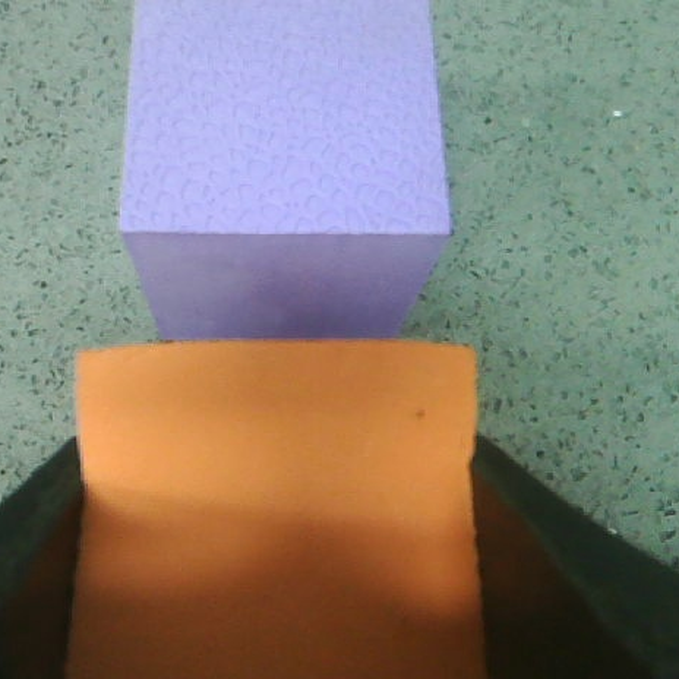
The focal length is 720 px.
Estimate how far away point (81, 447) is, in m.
0.099
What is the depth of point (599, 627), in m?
0.071
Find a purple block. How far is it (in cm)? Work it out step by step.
Position in the image: (283, 208)
Opposite edges: (123, 169), (444, 169)
Apparent size = 444 - 123 = 321 px
Real size ≈ 5.9 cm
Distance from the camera = focal length * real size / apparent size = 720 * 5.9 / 321 = 13.2 cm
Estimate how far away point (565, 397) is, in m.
0.180
